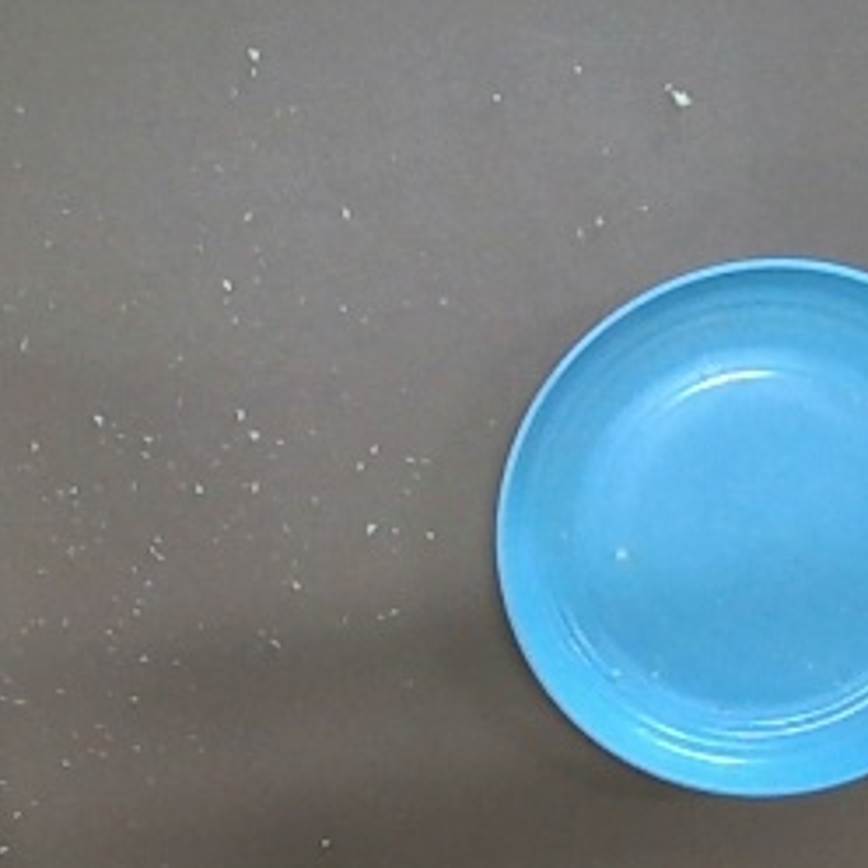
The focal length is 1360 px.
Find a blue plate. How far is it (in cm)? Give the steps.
Location: (771, 512)
Endpoints: (768, 260), (768, 792)
Size in the image = 792 - 260 = 532 px
Real size ≈ 19.7 cm
Depth = focal length × real size / size in the image = 1360 × 19.7 / 532 = 50.4 cm
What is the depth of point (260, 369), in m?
0.509
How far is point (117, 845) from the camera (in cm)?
54.5
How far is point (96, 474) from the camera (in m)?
0.517
